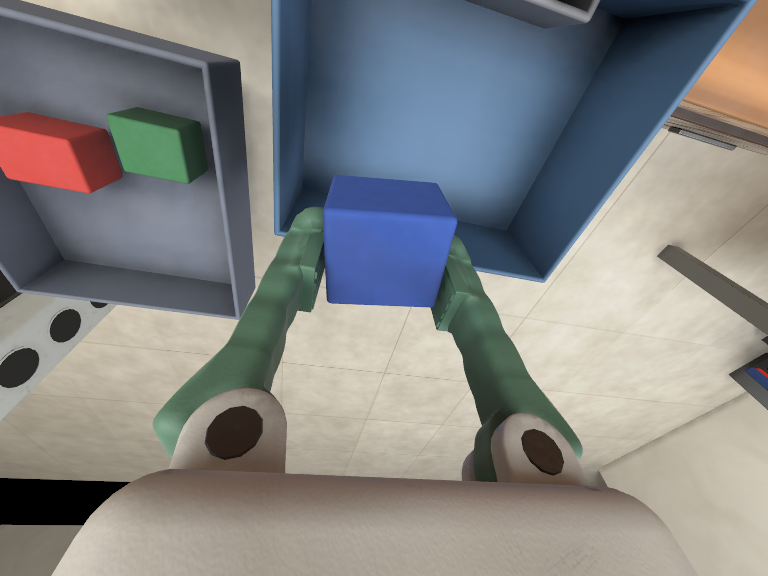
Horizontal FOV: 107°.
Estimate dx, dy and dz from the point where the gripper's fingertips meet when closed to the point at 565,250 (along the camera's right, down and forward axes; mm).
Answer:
(129, -8, 64)

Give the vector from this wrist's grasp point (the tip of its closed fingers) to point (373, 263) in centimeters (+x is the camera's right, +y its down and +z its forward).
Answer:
(-0.2, 0.9, -3.4)

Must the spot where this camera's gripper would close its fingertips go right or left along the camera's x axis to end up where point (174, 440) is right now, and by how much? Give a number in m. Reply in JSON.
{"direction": "left", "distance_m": 0.038}

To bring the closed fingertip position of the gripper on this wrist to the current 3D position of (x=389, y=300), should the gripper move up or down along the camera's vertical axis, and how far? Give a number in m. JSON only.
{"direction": "down", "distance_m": 0.023}

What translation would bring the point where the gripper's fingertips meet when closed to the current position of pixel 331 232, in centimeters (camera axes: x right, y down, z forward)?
(-1.5, 0.0, -4.2)

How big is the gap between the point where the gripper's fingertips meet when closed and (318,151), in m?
0.134

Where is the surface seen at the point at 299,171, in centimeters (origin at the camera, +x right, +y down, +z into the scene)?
(-6.4, -8.9, 21.6)

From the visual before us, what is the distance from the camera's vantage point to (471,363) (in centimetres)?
9.5

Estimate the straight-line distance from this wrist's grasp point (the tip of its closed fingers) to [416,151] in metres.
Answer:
0.130

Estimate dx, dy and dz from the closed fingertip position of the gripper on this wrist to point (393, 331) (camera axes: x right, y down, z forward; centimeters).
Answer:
(5.2, 24.5, 134.3)

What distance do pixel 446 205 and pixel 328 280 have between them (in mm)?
50

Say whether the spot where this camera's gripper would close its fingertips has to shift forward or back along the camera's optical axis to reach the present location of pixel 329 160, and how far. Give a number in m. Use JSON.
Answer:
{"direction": "forward", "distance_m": 0.091}

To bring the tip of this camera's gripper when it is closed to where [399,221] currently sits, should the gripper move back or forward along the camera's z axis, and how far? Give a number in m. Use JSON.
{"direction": "back", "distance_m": 0.044}

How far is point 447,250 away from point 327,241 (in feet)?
0.135

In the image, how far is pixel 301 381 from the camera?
5.713ft

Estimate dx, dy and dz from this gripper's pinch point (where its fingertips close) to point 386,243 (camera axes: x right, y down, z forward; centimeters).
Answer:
(0.3, 0.3, -3.9)

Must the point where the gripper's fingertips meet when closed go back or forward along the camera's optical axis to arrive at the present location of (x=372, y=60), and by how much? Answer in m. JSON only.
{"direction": "forward", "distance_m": 0.053}

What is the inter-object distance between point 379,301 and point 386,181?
0.158 feet

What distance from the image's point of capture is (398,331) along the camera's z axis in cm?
147.9

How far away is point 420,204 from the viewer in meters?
0.098
